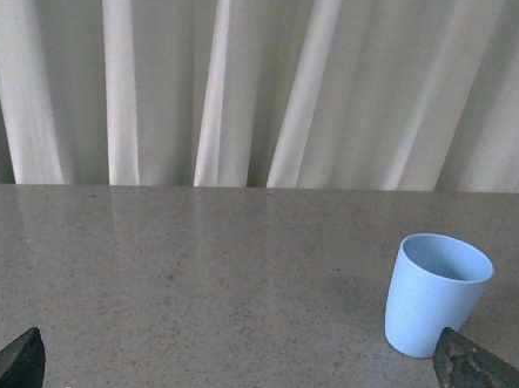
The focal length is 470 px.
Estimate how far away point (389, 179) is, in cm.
75.6
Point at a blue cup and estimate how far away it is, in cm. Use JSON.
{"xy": [422, 290], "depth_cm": 39.7}
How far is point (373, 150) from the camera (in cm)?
73.6
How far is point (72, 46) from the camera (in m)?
0.648
